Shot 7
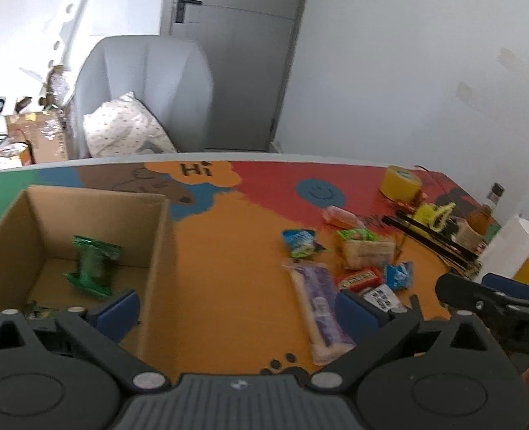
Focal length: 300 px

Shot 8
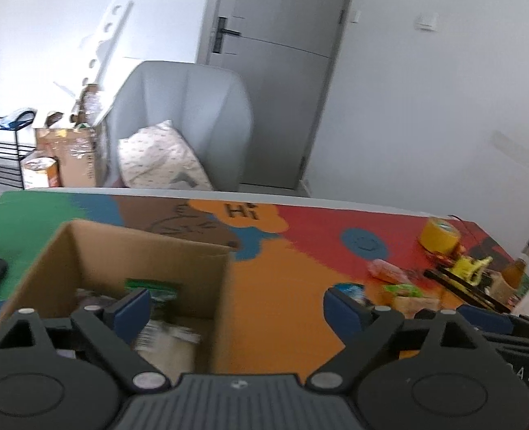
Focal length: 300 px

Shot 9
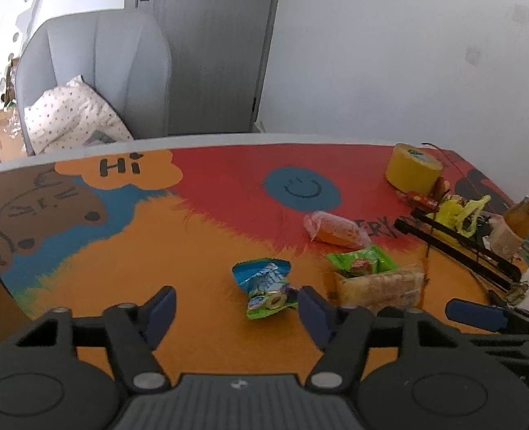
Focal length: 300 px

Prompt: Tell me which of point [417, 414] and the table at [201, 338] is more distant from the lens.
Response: The table at [201, 338]

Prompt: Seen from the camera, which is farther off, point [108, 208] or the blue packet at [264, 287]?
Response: Point [108, 208]

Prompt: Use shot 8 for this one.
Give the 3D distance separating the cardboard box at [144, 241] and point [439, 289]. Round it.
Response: 18 inches

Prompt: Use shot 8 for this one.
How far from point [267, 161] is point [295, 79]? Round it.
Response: 24 inches

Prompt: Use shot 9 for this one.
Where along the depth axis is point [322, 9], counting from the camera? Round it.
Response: 45 inches

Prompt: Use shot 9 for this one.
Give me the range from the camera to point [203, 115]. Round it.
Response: 74 inches

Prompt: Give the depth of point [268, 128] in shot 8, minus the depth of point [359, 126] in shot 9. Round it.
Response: 36 inches

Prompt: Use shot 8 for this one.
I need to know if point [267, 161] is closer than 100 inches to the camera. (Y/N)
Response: Y

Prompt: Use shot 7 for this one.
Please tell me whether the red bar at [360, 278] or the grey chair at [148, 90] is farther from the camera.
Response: The grey chair

